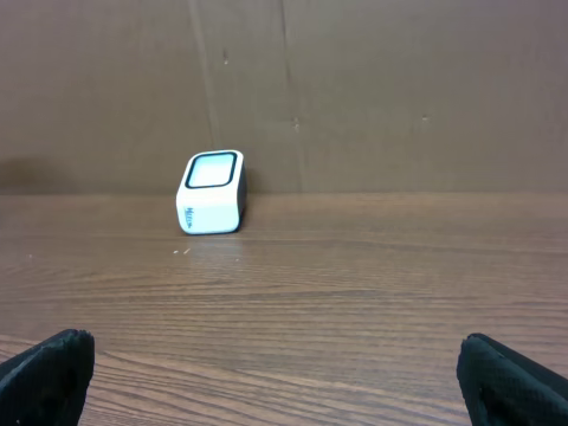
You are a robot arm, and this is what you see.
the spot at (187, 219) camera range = 54.2 centimeters
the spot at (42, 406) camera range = 7.8 centimeters
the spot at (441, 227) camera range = 49.5 centimeters
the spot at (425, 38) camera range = 50.6 centimeters
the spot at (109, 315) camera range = 41.1 centimeters
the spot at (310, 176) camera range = 63.6 centimeters
